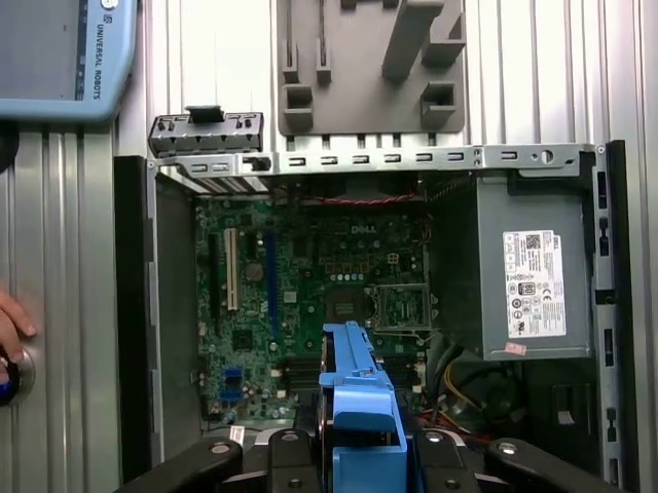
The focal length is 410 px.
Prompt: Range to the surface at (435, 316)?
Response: Around 40.8cm.

